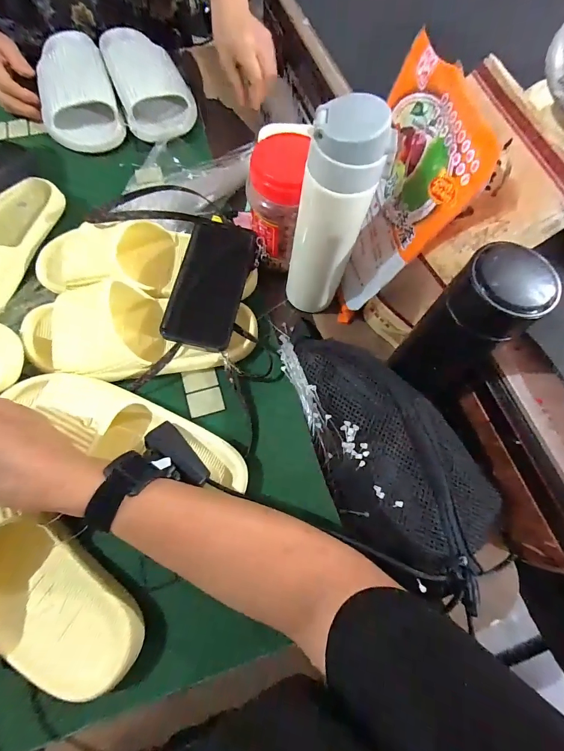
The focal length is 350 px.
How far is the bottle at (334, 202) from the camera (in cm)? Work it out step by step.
Endpoints: (362, 92), (323, 311)
Physical span ~ 22.4 cm
Span in the image = sqrt((362 - 323)**2 + (311 - 92)**2) = 222 px
Distance from the camera = focal length * physical span / span in the image = 350 * 22.4 / 222 = 35.3 cm
